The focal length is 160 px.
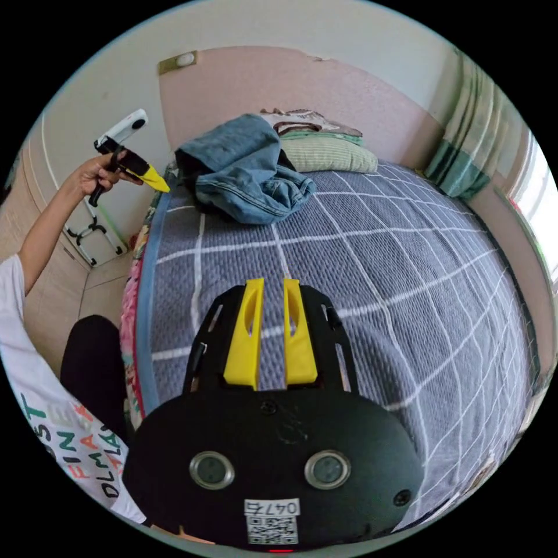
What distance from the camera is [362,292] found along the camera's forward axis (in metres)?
0.293

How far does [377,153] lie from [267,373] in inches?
55.43

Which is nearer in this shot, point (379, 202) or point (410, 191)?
point (379, 202)

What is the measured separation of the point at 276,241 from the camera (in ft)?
1.112

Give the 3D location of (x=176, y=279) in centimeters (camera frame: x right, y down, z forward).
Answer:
(-19.2, -0.2, 26.8)

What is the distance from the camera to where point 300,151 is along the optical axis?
438 mm

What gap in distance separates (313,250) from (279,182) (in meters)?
0.178

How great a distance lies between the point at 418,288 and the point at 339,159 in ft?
1.717

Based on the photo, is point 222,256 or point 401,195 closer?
point 222,256

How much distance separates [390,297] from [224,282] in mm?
326

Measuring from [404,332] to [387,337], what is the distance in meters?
0.048

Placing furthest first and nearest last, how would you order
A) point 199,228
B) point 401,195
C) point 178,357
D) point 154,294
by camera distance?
point 401,195, point 199,228, point 154,294, point 178,357

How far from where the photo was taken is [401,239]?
38.5 cm

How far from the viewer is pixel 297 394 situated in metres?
0.048

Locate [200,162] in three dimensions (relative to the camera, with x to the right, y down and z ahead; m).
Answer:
(-0.223, -0.331, 0.353)

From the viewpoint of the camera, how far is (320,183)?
0.490 meters

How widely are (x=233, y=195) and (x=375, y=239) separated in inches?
13.94

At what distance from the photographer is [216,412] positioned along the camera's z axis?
4.2 cm

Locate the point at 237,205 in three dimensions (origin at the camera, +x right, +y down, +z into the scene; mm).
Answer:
(-72, -126, 250)

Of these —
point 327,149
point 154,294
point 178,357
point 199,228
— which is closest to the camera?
point 178,357

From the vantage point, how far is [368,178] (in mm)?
588

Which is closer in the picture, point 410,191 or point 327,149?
point 327,149

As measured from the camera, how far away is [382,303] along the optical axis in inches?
11.08
